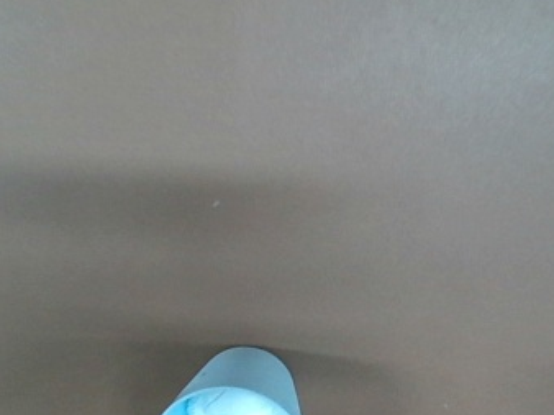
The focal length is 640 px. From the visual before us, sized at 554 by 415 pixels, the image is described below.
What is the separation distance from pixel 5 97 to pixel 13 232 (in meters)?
0.074

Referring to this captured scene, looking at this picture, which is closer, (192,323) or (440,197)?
(440,197)

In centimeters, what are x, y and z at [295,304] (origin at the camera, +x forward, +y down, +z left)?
(36.0, 5.6, -1.1)

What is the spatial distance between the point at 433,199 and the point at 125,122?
172mm

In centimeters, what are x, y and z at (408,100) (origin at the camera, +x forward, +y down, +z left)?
(33.8, -5.5, -7.0)

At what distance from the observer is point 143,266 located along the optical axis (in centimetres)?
36.6

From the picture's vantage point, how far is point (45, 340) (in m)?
0.379

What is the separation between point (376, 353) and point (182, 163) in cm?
15.3

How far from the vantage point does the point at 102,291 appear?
37.1cm

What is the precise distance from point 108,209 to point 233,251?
74mm

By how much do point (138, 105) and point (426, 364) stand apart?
216mm

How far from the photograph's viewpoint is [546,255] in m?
0.340

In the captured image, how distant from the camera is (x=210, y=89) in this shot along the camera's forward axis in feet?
1.144

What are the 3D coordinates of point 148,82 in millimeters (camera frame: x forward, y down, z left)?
(352, -65, 68)

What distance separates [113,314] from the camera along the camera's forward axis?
372mm

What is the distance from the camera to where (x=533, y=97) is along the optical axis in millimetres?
331

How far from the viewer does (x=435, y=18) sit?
33.2cm

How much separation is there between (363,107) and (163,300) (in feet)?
0.514

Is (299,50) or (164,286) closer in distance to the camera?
(299,50)

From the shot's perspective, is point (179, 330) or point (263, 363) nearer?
point (263, 363)

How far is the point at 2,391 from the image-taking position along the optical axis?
38.7 cm
